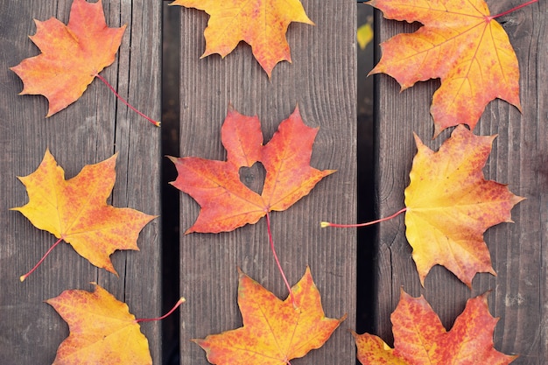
[request] For the log: distance between the maple leaf seen at (245,153) and the leaf stem seen at (277,260)? Roughly is fine.
[reply] 70 mm
[request] How far is the maple leaf seen at (245,153) from me, looking through this camera? Roughly is fine.
[reply] 488 mm
[request] The spot at (112,45) — depth? Roughly is fine.
[reply] 503 mm
[request] So how far away from us is the yellow maple leaf seen at (454,206) in this picture? Roughly is fine.
[reply] 491 mm
[request] At what distance from the camera does the leaf stem seen at (277,260) appear? Roughly is fine.
[reply] 492 mm
[request] what depth is the spot at (225,246) at
Roughly is fine.
[reply] 507 mm
